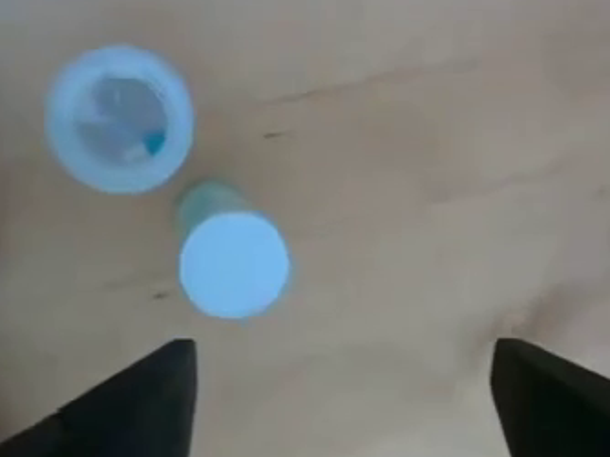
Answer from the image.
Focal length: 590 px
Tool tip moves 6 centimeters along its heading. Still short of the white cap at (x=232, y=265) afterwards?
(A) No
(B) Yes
A
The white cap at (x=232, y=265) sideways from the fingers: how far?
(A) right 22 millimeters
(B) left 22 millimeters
B
